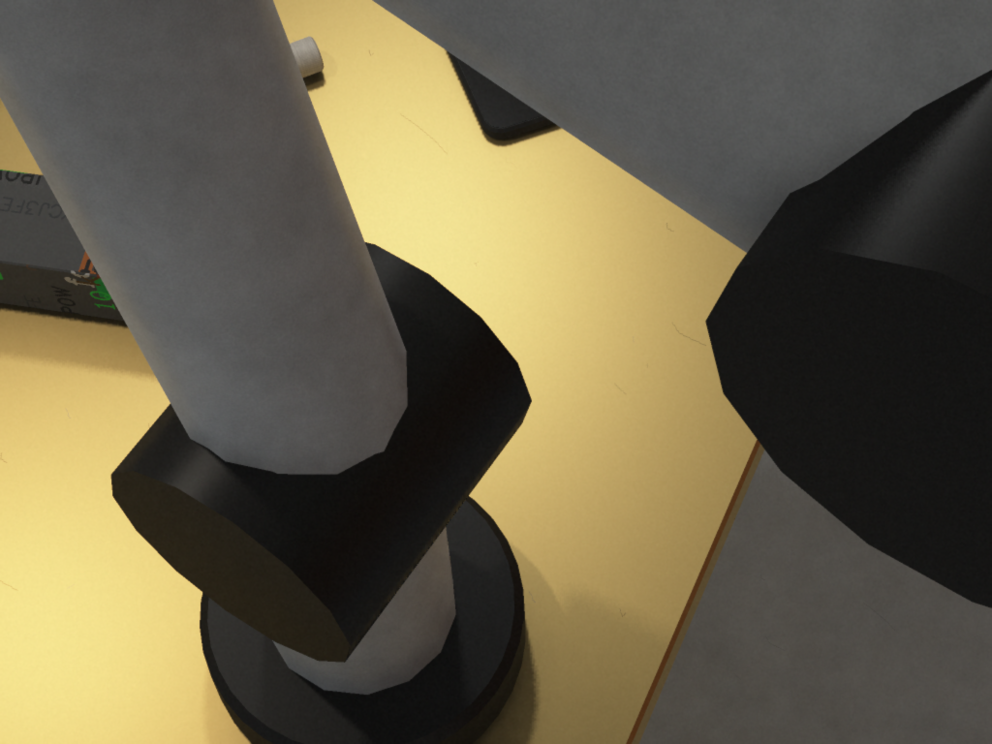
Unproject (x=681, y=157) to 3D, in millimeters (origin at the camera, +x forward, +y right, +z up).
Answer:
(384, 34, 40)

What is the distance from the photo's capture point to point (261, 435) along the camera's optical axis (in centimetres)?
67.0

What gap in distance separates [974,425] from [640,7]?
0.311 ft

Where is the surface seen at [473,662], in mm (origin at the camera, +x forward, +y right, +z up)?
(861, -9, -121)

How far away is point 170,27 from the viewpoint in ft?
1.745

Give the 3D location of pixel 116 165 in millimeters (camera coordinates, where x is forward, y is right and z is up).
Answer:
(562, -103, 56)

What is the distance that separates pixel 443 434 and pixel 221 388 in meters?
0.098

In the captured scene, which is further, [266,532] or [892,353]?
[266,532]

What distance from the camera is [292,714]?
85.2cm

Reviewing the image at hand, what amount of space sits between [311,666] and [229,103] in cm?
33.9

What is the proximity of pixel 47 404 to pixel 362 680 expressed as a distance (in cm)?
22.9

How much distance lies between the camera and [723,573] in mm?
1750

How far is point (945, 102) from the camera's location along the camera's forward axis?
1.178ft

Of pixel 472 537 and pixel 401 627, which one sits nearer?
pixel 401 627

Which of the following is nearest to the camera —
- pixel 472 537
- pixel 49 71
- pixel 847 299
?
pixel 847 299

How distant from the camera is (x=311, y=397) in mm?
662

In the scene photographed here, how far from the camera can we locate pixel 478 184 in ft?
3.351

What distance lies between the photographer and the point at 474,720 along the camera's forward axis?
856 millimetres

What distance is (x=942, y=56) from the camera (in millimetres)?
361

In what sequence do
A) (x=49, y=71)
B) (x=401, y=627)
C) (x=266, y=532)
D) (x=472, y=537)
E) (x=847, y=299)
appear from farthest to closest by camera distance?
1. (x=472, y=537)
2. (x=401, y=627)
3. (x=266, y=532)
4. (x=49, y=71)
5. (x=847, y=299)

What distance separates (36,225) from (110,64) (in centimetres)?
45.4

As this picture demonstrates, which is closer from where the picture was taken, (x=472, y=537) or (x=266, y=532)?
(x=266, y=532)

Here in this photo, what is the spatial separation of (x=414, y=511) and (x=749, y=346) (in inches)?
13.44
